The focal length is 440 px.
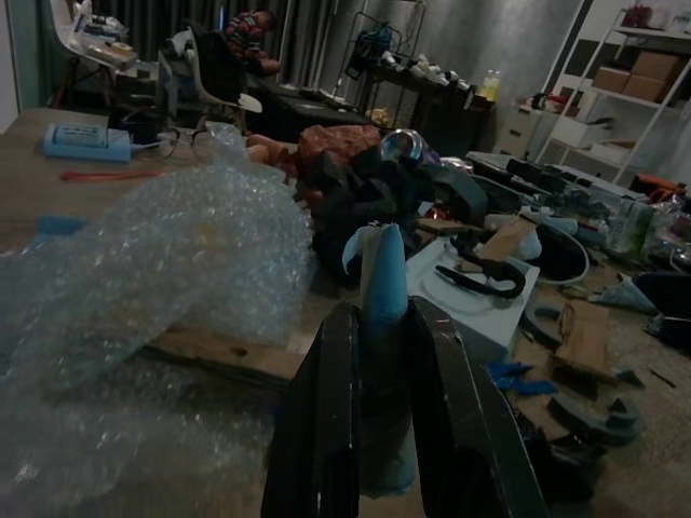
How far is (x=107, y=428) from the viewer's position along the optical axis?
16.1cm

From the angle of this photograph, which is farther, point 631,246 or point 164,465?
point 631,246

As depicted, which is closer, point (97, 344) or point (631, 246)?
point (97, 344)

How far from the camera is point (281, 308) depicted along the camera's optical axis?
0.820ft

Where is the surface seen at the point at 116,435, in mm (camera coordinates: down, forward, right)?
(66, 162, -87)

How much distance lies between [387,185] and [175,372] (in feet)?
0.958

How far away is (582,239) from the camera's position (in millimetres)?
566

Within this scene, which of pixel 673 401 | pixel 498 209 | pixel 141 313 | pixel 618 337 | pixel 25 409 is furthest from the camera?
pixel 498 209

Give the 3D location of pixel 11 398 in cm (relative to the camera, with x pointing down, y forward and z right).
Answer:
(4.7, 14.6, -11.3)

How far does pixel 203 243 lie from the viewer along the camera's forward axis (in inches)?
9.22

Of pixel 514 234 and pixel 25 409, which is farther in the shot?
pixel 514 234

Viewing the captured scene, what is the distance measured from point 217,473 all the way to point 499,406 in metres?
0.141

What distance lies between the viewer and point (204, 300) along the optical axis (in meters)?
0.220

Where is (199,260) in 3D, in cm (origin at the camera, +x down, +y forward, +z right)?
(0.2, 22.6, -7.8)

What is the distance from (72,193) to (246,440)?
28.1cm

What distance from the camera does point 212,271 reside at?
0.746ft

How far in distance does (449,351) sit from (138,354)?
0.513 feet

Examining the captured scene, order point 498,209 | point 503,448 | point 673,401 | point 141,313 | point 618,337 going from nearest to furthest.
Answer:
point 503,448 < point 141,313 < point 673,401 < point 618,337 < point 498,209

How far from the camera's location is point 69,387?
162mm

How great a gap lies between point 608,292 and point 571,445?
0.923 ft

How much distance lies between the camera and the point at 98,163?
1.412 ft

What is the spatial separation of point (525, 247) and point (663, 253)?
1.071ft

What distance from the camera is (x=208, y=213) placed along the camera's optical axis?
0.244m
